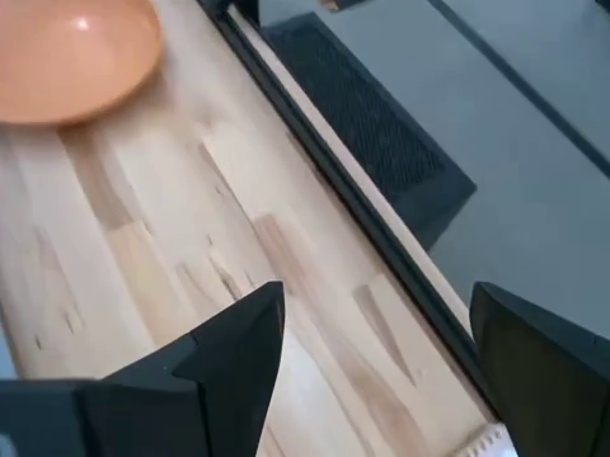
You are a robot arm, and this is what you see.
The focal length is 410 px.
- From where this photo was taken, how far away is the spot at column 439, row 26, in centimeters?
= 187
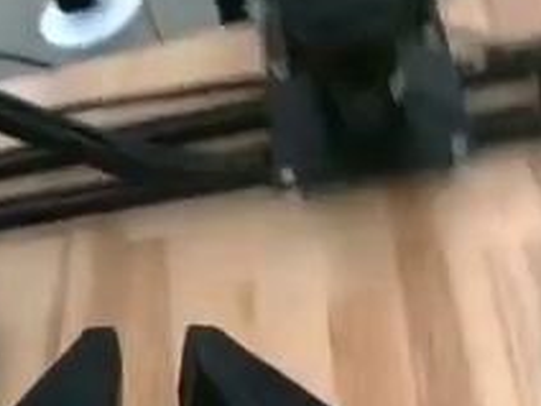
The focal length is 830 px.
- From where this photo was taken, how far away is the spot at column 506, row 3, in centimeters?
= 64
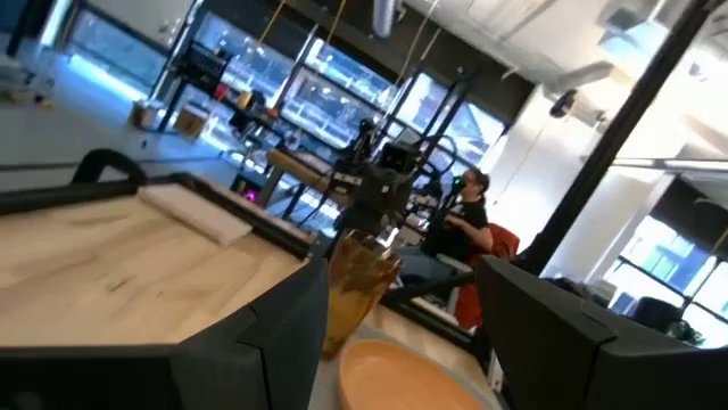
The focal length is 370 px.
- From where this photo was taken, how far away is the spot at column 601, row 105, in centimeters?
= 476
